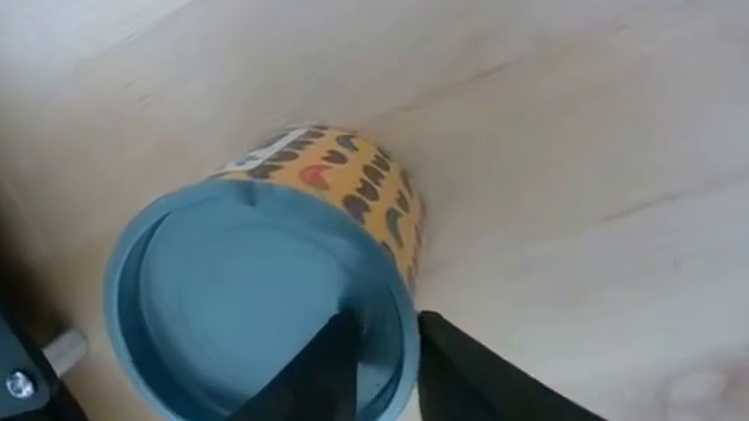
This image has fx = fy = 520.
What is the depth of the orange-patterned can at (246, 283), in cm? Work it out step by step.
Actual span ≈ 5.6 cm
Opposite edges: (105, 278), (409, 289)
Apparent span = √((409 − 105)² + (289 − 278)²) = 304 px
Depth = focal length × actual span / apparent span = 520 × 5.6 / 304 = 9.6 cm
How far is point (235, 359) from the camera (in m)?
0.11
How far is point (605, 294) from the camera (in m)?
0.14
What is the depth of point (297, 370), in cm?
7.6
